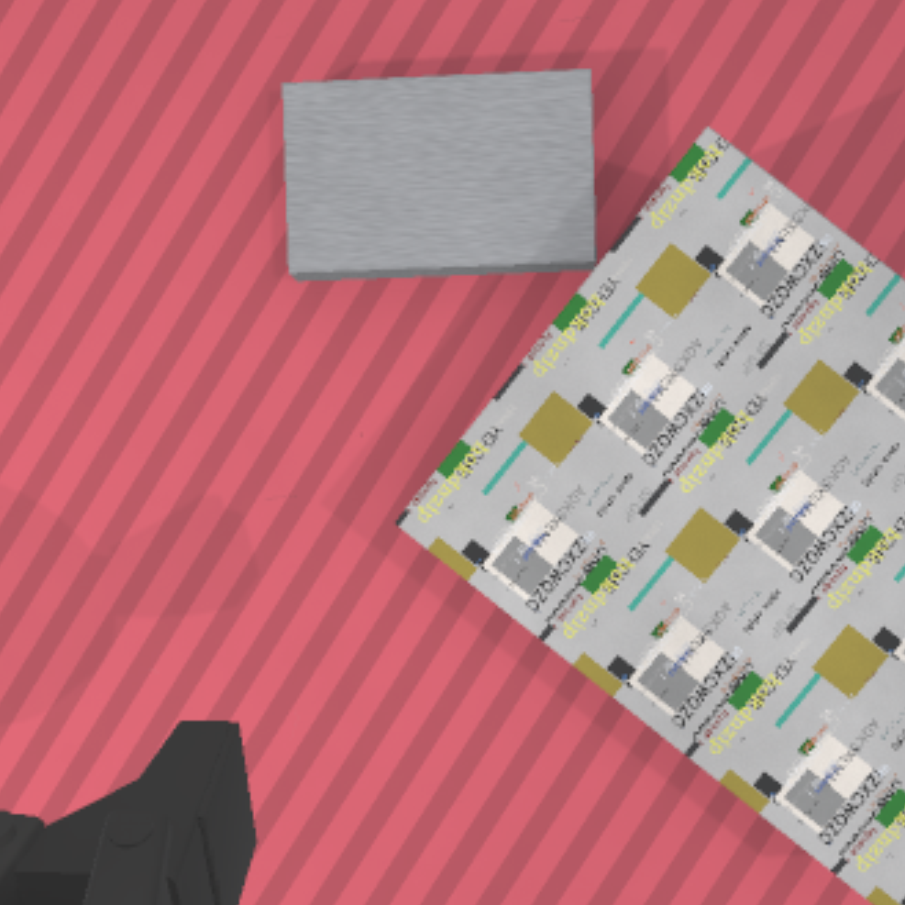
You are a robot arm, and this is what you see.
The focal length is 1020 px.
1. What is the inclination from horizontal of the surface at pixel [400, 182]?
Approximately 0°
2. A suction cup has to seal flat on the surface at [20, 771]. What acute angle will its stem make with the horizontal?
Approximately 90°
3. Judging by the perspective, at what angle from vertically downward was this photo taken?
Approximately 5°
